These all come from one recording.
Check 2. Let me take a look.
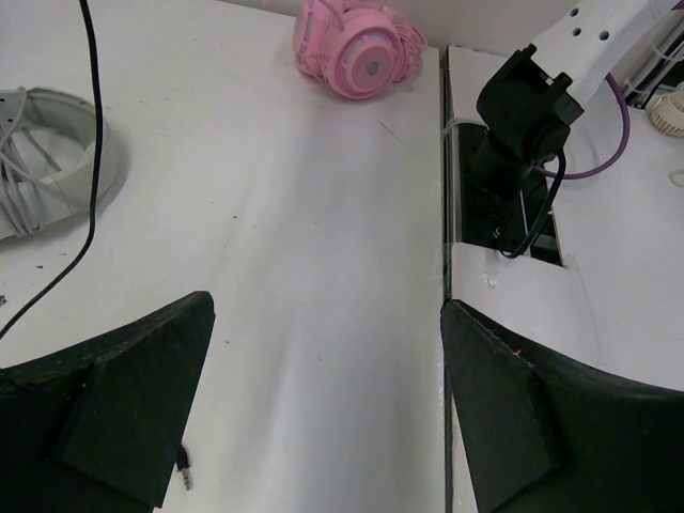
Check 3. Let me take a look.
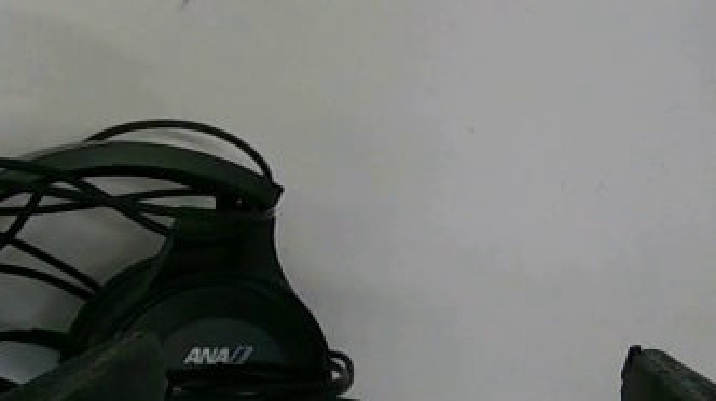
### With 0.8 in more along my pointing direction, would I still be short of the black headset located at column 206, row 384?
Yes

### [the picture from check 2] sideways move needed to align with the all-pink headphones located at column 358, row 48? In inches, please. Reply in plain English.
About 0.9 in right.

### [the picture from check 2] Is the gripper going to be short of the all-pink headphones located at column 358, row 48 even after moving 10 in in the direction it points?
Yes

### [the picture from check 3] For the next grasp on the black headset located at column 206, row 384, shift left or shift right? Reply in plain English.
Hmm, left.

